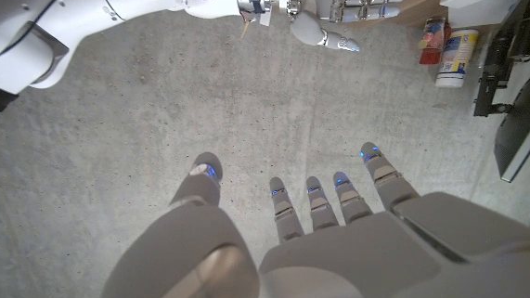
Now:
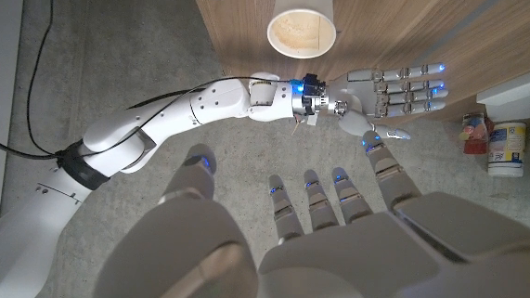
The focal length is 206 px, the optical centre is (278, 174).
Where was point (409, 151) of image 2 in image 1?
[370, 61]
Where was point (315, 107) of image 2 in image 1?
[264, 3]
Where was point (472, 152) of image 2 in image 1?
[427, 62]
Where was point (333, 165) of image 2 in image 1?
[295, 78]
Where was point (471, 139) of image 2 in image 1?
[428, 48]
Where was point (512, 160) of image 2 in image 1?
[458, 70]
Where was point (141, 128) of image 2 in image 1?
[37, 24]
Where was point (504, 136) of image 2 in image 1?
[457, 44]
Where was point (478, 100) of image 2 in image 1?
[441, 2]
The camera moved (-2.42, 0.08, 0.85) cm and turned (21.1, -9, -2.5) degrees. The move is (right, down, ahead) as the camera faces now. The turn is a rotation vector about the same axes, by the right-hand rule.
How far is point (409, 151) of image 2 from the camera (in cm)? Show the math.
Same point in image 1: (370, 61)
Lens distortion: small, but non-square pixels can throw off triangulation
Depth by eye ≈ 92.8 cm
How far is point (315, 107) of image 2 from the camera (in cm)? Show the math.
Same point in image 1: (264, 3)
Lens distortion: small, but non-square pixels can throw off triangulation
Depth by eye ≈ 41.8 cm
